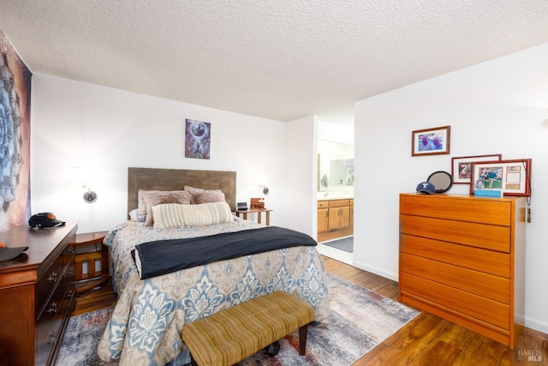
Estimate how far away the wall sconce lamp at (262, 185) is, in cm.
427.3
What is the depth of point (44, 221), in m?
2.059
